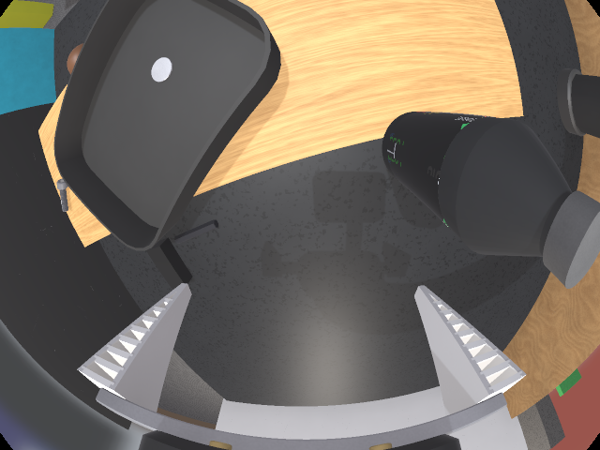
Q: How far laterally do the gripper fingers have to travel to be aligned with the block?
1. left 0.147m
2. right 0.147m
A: 1. left 0.147m
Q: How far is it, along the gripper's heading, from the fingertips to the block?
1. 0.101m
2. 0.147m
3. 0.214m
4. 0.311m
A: 1. 0.101m
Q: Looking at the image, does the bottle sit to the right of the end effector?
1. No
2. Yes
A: 2. Yes
